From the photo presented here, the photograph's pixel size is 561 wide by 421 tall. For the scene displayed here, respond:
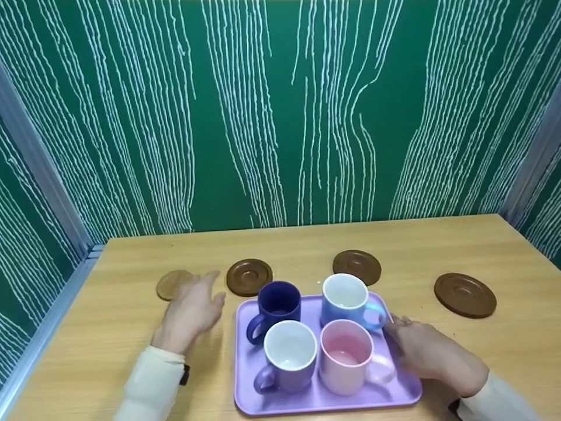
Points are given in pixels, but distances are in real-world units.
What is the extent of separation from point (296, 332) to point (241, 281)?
0.823 ft

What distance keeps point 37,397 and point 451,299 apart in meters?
0.80

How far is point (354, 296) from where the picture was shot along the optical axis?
56.2 cm

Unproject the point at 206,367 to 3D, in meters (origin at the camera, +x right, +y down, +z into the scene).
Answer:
(-0.135, 0.285, 0.548)

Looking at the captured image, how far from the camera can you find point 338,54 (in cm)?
63.3

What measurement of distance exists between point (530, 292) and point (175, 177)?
32.44 inches

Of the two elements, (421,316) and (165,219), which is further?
(165,219)

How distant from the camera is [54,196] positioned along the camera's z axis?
2.432 ft

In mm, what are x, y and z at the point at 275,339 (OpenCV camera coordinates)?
(-9, 199, 477)

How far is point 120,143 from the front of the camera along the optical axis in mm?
702

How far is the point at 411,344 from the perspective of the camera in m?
0.50

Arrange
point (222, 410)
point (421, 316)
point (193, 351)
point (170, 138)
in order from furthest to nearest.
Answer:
point (170, 138) → point (421, 316) → point (193, 351) → point (222, 410)

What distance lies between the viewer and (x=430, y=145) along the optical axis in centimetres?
78.0

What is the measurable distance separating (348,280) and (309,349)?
159 millimetres

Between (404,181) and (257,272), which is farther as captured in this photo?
(404,181)

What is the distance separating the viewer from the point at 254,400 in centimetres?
50.2

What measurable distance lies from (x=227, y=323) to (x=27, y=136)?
0.61 metres

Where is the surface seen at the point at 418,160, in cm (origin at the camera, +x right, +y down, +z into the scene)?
(34.2, -12.4, 80.0)

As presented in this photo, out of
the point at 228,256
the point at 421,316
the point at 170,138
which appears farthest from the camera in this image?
the point at 228,256

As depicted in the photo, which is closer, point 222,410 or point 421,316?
point 222,410

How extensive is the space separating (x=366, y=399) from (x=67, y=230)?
806 millimetres

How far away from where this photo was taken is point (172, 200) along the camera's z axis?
0.81 meters

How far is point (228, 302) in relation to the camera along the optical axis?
661mm
